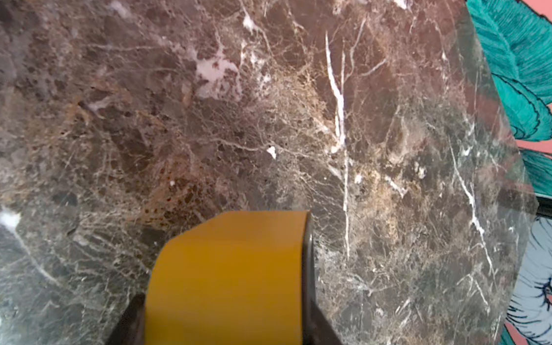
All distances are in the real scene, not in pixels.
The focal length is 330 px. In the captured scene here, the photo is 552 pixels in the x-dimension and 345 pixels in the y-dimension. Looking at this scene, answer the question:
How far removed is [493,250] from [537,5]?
33.3cm

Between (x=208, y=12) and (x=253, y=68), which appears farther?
(x=253, y=68)

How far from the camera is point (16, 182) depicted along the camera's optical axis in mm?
119

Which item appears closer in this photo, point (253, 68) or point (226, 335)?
point (226, 335)

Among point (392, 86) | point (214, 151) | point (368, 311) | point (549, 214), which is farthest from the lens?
point (549, 214)

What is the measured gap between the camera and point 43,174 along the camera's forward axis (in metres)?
0.12

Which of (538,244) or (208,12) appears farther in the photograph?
(538,244)

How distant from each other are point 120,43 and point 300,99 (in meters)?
0.12

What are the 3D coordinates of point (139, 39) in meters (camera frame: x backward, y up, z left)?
(-0.140, 0.058, 0.064)

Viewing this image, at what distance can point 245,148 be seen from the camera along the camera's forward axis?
19.7cm

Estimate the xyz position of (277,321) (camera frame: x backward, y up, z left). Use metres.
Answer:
(-0.083, -0.032, 0.001)

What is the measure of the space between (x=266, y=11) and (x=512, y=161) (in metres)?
0.52

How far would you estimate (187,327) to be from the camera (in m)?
0.09

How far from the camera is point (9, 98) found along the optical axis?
11.0 centimetres

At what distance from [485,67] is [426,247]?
0.712 feet

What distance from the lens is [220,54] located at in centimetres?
17.1

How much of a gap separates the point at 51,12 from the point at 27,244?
8.9 cm

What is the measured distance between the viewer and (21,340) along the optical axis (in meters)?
0.13

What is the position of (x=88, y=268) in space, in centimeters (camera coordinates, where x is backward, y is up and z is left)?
(-14.7, -4.1, 8.7)

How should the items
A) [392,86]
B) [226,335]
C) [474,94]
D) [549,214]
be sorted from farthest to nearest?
[549,214] > [474,94] > [392,86] > [226,335]

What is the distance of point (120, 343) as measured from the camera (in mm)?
76

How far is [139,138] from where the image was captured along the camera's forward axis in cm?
15.0

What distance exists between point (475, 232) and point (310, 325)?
48.5 centimetres
